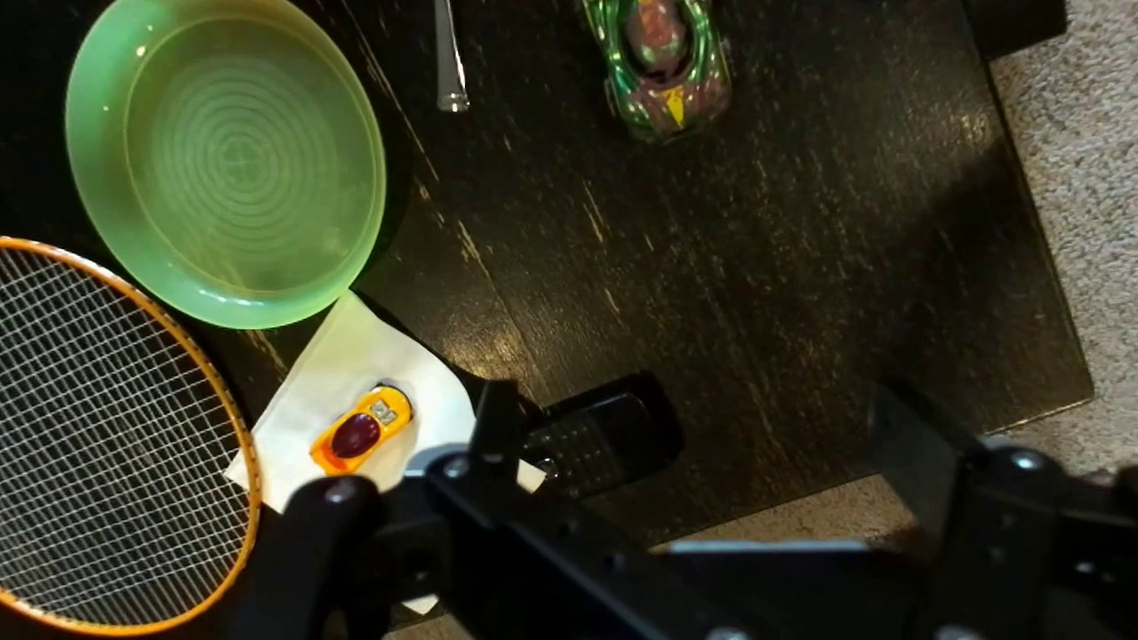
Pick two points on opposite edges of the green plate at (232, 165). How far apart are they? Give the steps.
Actual size: about 18.3 cm
Opposite edges: (69, 164), (385, 164)
Size in pixels = 385 - 69 = 316 px
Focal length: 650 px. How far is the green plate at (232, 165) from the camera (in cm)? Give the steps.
Depth = focal length * actual size / size in pixels = 650 * 18.3 / 316 = 37.6 cm
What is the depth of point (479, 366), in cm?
39.0
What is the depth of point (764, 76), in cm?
31.9
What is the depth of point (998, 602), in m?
0.075
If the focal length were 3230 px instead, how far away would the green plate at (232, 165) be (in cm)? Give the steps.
Depth = focal length * actual size / size in pixels = 3230 * 18.3 / 316 = 187.1 cm
